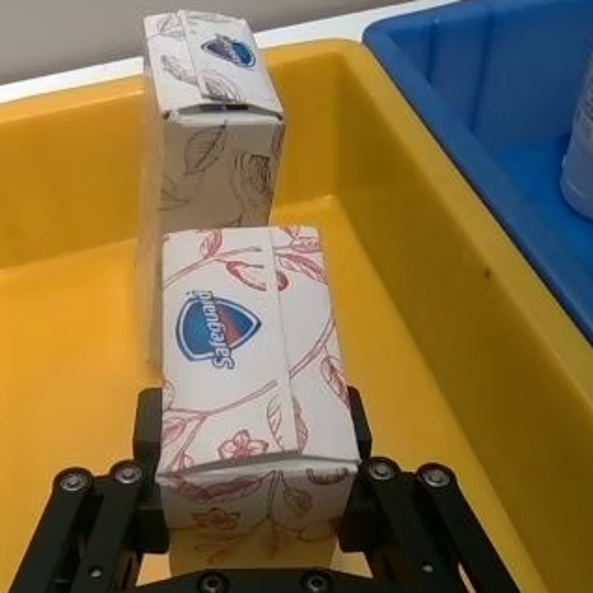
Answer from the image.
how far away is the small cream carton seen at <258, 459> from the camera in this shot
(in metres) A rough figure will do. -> Looks like 0.14 m.
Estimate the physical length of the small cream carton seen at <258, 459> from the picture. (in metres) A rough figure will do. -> I'd say 0.07 m.
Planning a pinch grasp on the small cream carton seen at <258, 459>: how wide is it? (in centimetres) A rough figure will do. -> Probably around 4 cm.
